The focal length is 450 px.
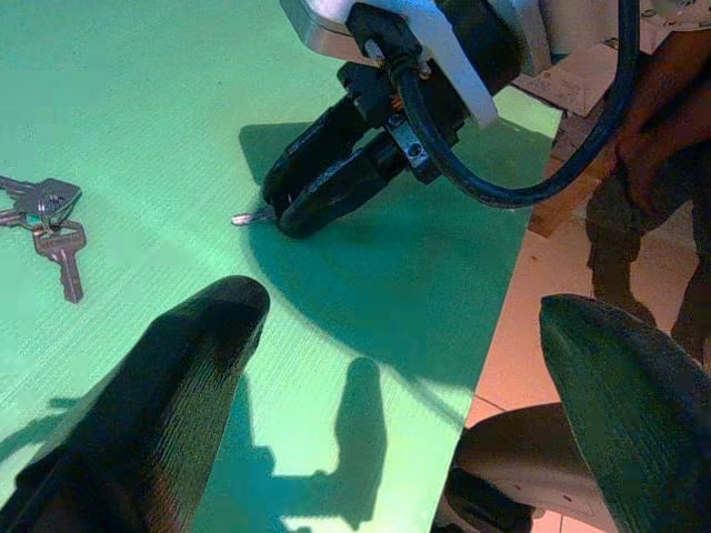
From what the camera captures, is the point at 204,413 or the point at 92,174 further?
the point at 92,174

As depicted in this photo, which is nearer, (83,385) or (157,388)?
(157,388)

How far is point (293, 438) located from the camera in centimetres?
18.3

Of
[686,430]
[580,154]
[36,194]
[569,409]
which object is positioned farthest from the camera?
[36,194]

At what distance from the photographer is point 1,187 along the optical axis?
0.676ft

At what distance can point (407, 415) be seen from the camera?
0.201 meters

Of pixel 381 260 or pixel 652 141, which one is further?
pixel 652 141

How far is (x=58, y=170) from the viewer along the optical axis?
0.220 metres

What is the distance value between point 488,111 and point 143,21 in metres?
0.253

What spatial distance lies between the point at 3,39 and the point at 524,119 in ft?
1.130

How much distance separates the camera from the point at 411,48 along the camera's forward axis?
0.498ft

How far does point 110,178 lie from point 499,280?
213mm

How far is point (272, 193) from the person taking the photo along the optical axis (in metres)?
0.240

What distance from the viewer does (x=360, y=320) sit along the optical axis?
22.0 centimetres

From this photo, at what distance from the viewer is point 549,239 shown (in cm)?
102.7

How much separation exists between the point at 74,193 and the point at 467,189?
7.20 inches

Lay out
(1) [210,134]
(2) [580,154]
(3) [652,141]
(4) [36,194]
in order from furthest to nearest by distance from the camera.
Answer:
1. (3) [652,141]
2. (1) [210,134]
3. (4) [36,194]
4. (2) [580,154]

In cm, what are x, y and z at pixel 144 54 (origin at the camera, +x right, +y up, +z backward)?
(-13.6, 14.0, -28.4)

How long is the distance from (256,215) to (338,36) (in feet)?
0.336

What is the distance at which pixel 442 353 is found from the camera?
0.730 ft

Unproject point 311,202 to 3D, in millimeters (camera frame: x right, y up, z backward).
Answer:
(-22, 34, -217)

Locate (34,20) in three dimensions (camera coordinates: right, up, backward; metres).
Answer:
(-0.201, 0.158, -0.278)

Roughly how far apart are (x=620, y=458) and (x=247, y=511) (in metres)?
0.138
